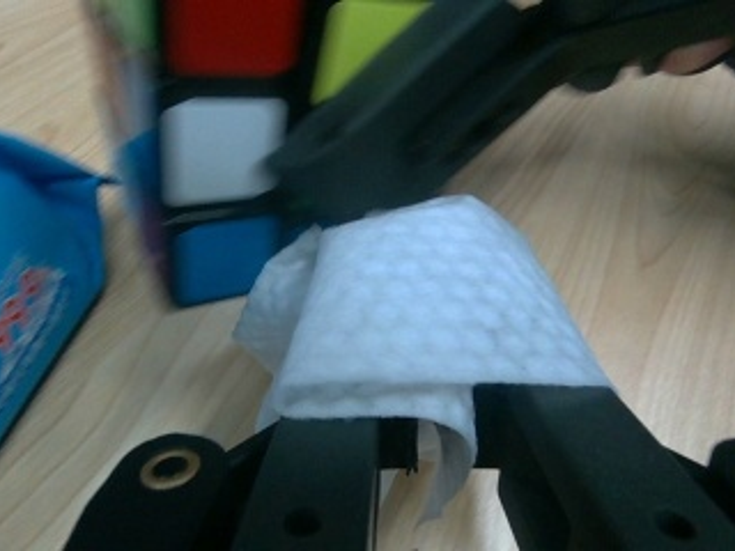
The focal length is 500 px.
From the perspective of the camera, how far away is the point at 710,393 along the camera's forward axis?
0.507ft

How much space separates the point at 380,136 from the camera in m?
0.07

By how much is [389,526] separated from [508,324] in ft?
0.25

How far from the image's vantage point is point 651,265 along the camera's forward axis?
0.18m

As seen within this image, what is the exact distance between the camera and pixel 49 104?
20.6 cm

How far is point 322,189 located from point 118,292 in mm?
115

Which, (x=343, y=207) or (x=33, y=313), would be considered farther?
(x=33, y=313)

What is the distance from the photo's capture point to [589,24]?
0.07 m

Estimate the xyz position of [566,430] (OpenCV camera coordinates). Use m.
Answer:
(0.024, 0.019, 0.061)

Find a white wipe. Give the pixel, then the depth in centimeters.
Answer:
(419,315), 7.4 centimeters

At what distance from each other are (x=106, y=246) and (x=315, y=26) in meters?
0.14

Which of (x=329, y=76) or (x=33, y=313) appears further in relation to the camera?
(x=33, y=313)

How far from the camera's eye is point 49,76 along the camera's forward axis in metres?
0.22

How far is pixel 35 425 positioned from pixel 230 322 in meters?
0.06

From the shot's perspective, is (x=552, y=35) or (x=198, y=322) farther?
(x=198, y=322)

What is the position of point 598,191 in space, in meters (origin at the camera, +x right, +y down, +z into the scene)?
(0.094, -0.034, 0.202)

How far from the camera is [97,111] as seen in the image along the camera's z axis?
8.07 inches

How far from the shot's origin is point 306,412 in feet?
0.22
